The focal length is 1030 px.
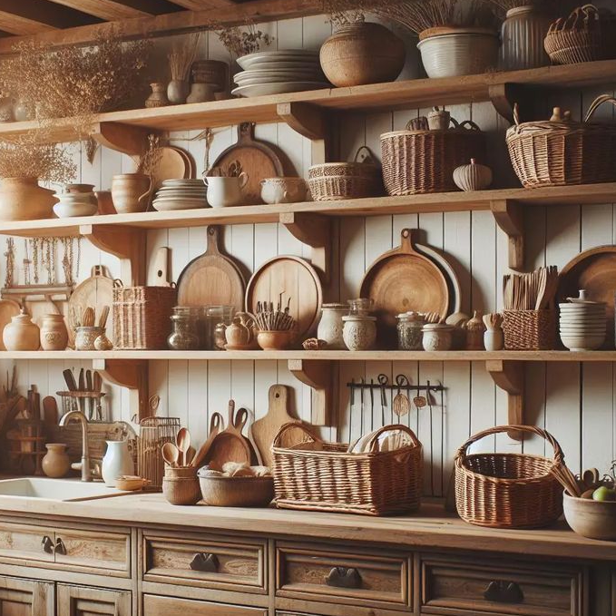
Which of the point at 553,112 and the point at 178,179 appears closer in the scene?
the point at 553,112

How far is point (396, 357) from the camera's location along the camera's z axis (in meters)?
3.36

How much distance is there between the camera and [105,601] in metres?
3.45

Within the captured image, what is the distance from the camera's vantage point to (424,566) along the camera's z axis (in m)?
2.96

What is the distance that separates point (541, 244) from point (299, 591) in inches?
53.8

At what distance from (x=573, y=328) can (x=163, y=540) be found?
147 centimetres

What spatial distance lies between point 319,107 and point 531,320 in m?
1.09

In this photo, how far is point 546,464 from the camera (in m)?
3.11

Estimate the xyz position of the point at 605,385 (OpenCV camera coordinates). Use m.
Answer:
(0.95, 0.25, 3.31)

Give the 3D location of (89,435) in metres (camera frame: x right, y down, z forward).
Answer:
(-0.89, 0.52, 4.18)

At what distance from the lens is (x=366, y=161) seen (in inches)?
144

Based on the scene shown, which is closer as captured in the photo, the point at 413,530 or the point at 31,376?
the point at 413,530

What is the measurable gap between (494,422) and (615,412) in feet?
1.31

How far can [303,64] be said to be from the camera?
3.64m

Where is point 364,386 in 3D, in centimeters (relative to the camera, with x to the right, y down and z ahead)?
(20, 28, 369)

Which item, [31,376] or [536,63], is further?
[31,376]

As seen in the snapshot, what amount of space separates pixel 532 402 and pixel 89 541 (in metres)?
1.56

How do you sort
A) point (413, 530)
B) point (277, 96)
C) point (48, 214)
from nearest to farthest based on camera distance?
1. point (413, 530)
2. point (277, 96)
3. point (48, 214)

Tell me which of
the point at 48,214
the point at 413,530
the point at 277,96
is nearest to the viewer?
the point at 413,530

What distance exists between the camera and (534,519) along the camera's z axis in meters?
2.99

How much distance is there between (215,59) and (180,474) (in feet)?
5.32

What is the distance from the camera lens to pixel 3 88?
4332 millimetres

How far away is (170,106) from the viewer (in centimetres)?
383
